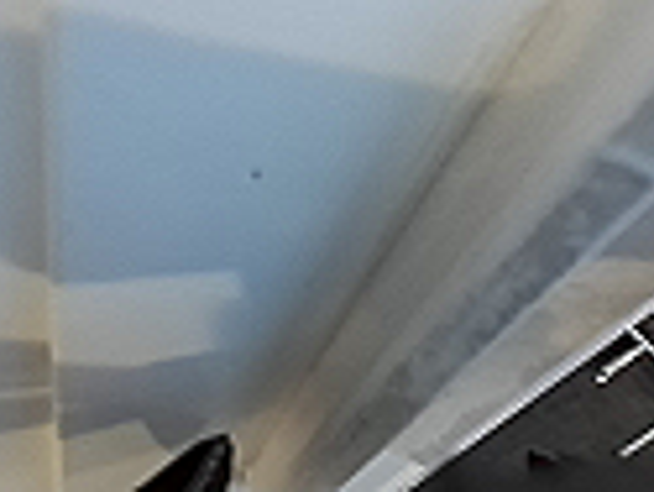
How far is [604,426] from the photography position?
1551 millimetres

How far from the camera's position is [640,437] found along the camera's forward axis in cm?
157.0

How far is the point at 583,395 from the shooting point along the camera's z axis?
5.335 ft

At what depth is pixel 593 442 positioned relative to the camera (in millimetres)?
1487
